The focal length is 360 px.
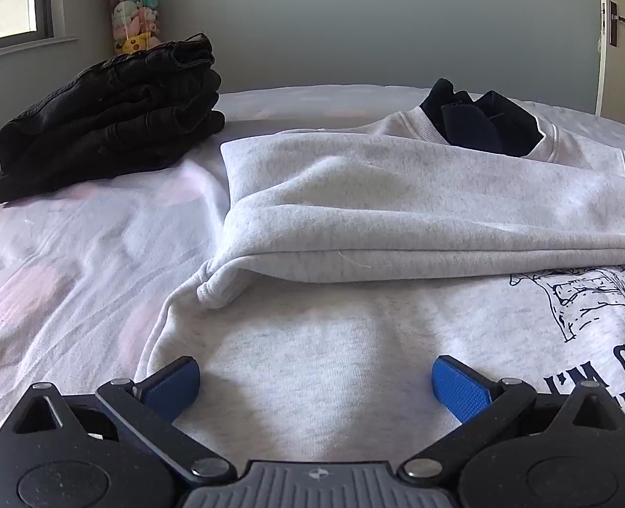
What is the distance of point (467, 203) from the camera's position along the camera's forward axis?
0.820ft

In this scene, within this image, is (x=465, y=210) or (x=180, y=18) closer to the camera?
(x=465, y=210)

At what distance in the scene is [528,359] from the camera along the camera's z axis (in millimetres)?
135

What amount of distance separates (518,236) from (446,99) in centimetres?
23.9

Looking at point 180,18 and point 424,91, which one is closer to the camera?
point 424,91

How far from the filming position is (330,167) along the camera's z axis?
0.251 metres

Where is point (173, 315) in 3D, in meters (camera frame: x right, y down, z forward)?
(-0.066, 0.029, 0.162)

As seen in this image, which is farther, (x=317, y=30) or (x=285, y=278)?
(x=317, y=30)

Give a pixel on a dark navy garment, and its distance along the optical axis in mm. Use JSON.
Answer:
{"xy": [481, 121], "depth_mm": 318}

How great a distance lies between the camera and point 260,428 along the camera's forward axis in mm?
121

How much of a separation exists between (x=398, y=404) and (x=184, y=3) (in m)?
2.072

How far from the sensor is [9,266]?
0.773ft

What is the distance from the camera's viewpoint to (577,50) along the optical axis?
1.242 meters

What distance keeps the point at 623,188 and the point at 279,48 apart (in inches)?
67.83

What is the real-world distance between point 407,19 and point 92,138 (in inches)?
63.38

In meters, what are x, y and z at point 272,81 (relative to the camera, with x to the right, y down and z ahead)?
(-0.201, -0.876, 1.684)

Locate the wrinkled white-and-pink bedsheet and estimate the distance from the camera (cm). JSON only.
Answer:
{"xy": [49, 291], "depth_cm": 20.1}

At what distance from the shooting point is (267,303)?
17.7 centimetres

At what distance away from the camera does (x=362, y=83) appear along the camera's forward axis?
1.621 metres
